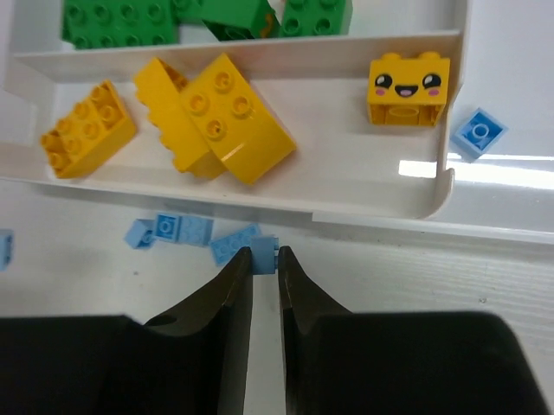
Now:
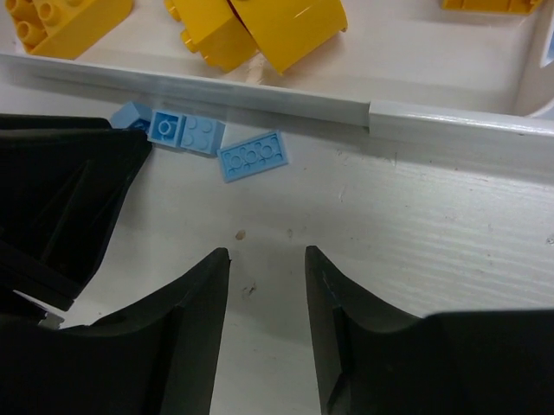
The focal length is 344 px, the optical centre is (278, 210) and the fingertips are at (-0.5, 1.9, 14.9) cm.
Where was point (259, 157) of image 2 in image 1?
[241, 245]
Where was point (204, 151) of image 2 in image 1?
[198, 244]
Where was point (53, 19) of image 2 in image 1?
[76, 150]
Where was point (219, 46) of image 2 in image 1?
[201, 167]
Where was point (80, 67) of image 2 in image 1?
[96, 190]
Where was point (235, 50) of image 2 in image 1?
[215, 166]
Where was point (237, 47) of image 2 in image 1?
[216, 165]
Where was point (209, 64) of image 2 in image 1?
[196, 176]
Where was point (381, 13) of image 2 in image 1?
[325, 129]
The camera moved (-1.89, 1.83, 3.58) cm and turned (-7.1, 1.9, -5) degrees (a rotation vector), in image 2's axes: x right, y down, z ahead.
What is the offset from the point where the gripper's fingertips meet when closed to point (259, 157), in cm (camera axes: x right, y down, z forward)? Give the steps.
In image 1: (241, 245)
Lens distortion: small
Without the rotation = (241, 245) rotated by (7.1, -1.9, 5) degrees = (229, 199)
Disparity in y = 199 - 157 = 42 px
Pixels from centre = 199 - 210 = -11 px
Depth = (focal length · move down - pixels from centre · move ahead) / disparity = (344 · 1.83 - (-11) · 3.58) / 42 = (629.52 - (-39.38)) / 42 = 668.9 / 42 = 15.9 cm
Right of the camera = (x - centre x) · depth / focal length = (259 - 278) · 15.9 / 344 = -0.9 cm
Down from the camera = (y - centre y) · depth / focal length = (157 - 210) · 15.9 / 344 = -2.4 cm
Offset = (right, down, depth) - fingertips = (-0.9, -2.4, 15.9) - (-0.5, 1.9, 14.9) = (-0.4, -4.3, 1.0) cm
Between the fingers? no
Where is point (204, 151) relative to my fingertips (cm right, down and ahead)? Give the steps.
In image 1: (198, 244)
Lens distortion: small
Without the rotation = (198, 244) rotated by (7.1, -1.9, 5) degrees = (185, 194)
Disparity in y = 194 - 151 = 43 px
Pixels from centre = 194 - 210 = -16 px
Depth = (focal length · move down - pixels from centre · move ahead) / disparity = (344 · 1.83 - (-16) · 3.58) / 43 = (629.52 - (-57.28)) / 43 = 686.8 / 43 = 16.0 cm
Right of the camera = (x - centre x) · depth / focal length = (204 - 278) · 16.0 / 344 = -3.4 cm
Down from the camera = (y - centre y) · depth / focal length = (151 - 210) · 16.0 / 344 = -2.7 cm
Offset = (right, down, depth) - fingertips = (-3.4, -2.7, 16.0) - (-0.5, 1.9, 14.9) = (-2.9, -4.6, 1.1) cm
Between the fingers? no
